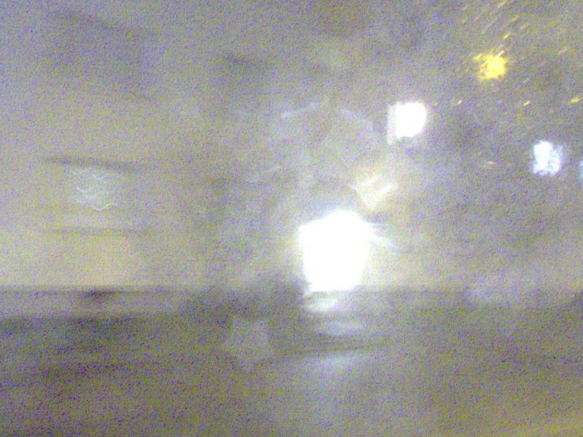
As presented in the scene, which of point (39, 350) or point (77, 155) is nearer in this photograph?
point (39, 350)

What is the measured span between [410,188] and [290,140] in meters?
5.00

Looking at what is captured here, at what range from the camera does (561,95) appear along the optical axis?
92.1ft

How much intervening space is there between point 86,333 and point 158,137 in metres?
5.63

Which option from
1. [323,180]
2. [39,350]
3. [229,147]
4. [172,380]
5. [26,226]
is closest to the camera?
[172,380]

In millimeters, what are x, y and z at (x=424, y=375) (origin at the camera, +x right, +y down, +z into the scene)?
(1706, 1982, 9667)

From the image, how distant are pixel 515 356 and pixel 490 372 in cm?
237

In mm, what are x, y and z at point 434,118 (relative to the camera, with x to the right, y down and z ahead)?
(4113, -2814, 22469)

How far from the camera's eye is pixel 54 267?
13.3m

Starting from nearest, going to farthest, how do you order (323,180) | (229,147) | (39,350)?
(39,350)
(229,147)
(323,180)

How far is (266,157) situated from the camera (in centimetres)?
1748

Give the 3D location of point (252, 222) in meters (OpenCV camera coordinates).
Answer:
(-0.95, 0.10, 17.33)

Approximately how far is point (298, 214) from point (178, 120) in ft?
13.9

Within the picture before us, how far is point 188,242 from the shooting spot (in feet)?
51.5

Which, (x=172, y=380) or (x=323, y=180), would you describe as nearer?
(x=172, y=380)

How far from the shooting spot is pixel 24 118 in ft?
42.4

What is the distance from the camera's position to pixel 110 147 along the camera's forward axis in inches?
564

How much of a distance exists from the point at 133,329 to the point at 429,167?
13.2 m

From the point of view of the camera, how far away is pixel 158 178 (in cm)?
1516

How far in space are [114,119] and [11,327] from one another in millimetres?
5366

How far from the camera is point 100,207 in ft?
47.0

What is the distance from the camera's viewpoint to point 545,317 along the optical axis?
20.1m
